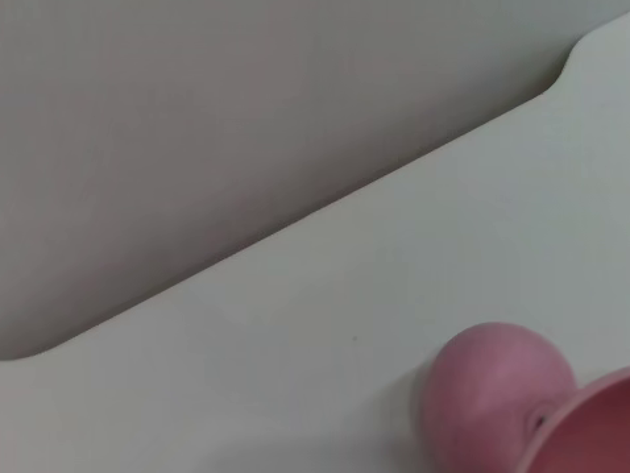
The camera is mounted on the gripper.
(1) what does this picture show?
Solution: a pink ball on a plain whitish surface, next to the curved rim of another pinkish-red object at the corner, with a greyish area beyond the surface's edge.
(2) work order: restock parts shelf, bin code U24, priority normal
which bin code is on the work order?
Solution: the bin code is U24.
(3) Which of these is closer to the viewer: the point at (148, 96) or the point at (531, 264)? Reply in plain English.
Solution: The point at (148, 96) is nearer the lens.
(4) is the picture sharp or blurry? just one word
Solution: blurry
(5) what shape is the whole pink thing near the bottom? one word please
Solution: round
